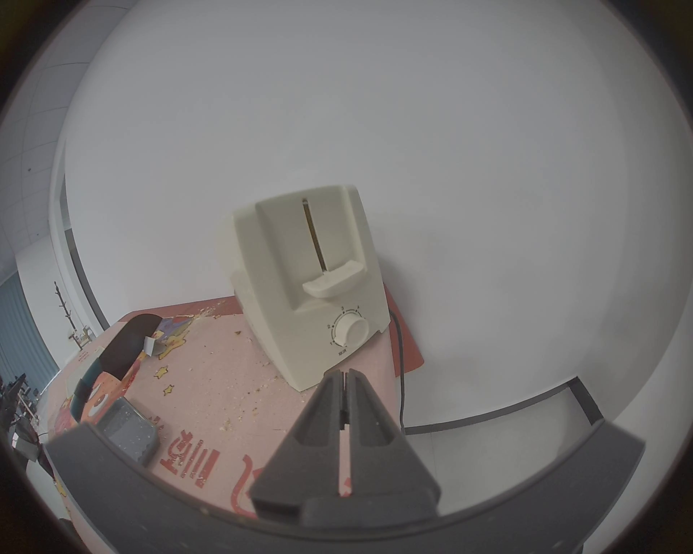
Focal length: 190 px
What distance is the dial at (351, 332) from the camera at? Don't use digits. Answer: fifteen centimetres
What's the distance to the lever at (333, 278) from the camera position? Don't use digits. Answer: fourteen centimetres
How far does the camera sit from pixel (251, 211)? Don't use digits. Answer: eleven centimetres
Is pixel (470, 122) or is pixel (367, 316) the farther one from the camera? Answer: pixel (470, 122)
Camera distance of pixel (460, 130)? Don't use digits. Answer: twenty-three centimetres
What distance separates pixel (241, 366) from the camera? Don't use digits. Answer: twenty centimetres
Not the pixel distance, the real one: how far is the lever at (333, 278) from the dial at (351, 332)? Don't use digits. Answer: five centimetres
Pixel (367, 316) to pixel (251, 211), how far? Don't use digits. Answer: fourteen centimetres
